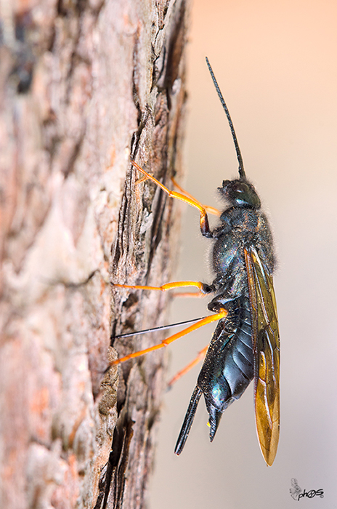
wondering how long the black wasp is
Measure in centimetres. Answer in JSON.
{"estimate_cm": 4}
